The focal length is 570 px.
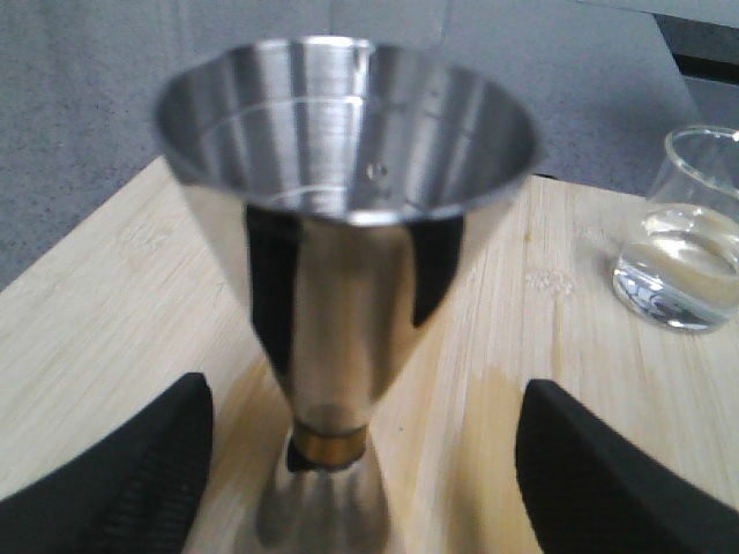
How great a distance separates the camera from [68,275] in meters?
0.206

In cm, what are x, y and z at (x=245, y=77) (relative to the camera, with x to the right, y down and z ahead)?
(-1.8, -2.6, 8.4)

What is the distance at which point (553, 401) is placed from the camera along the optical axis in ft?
0.318

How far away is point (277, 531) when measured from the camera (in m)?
0.126

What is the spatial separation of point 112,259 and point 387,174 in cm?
15.7

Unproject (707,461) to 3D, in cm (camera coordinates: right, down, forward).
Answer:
(10.1, 6.2, 17.1)

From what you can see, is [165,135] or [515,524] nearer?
[165,135]

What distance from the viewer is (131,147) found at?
1.037 ft

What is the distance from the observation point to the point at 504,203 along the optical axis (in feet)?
0.217

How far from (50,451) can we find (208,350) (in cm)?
5.1

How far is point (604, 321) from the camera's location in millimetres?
215

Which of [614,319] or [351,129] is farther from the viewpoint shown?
[614,319]

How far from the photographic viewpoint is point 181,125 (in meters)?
0.074

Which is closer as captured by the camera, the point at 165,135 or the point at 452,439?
the point at 165,135

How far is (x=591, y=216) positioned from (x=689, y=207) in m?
0.072

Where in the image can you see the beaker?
(687, 248)

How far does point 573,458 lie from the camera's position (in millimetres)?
87

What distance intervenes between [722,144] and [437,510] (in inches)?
6.62
